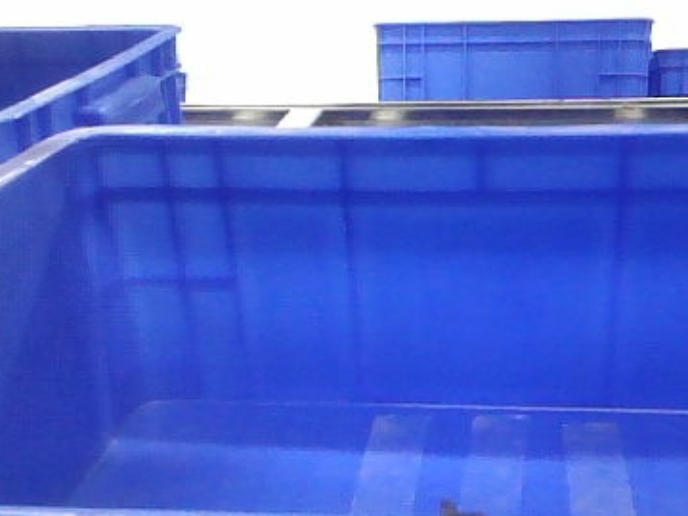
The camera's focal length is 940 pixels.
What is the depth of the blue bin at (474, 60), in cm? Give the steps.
Physical span ≈ 41.8 cm
Edges: (379, 62), (649, 58)
Span in the image = √((649 - 379)² + (62 - 58)²) = 270 px
Depth = focal length · physical span / span in the image = 940 · 41.8 / 270 = 145.5 cm
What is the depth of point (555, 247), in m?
0.483
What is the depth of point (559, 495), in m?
0.463
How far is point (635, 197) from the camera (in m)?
0.468
